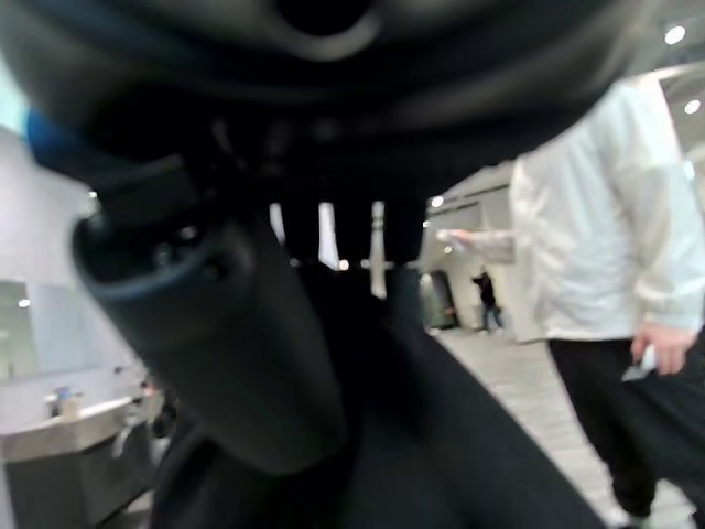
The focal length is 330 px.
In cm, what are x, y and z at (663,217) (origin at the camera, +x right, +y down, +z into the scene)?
(56.3, -10.5, 59.8)

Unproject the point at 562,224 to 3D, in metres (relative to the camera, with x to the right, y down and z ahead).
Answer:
(0.468, -0.115, 0.741)

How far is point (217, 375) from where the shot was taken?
61 millimetres

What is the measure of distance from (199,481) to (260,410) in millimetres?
35

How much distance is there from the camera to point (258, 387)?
0.210 ft

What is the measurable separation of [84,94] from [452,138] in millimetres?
55

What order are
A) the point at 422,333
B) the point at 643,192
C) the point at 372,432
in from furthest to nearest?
the point at 643,192 > the point at 422,333 > the point at 372,432

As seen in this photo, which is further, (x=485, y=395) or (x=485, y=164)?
(x=485, y=395)

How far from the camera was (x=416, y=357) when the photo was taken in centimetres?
9.1

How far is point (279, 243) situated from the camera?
0.216 feet

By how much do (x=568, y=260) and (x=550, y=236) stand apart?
6.7cm

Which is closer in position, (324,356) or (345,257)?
(324,356)

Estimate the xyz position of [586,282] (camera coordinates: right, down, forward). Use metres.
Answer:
(0.510, 0.015, 0.724)

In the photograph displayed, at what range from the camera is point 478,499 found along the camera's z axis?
69mm

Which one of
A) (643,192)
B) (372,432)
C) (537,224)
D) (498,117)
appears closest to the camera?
(498,117)

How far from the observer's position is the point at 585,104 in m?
0.06

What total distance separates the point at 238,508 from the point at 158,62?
87mm

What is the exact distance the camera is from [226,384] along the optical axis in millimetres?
62

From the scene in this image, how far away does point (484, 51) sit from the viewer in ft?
0.16

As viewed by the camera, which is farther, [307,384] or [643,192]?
[643,192]

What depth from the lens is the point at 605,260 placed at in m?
0.70

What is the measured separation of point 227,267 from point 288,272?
0.56 inches
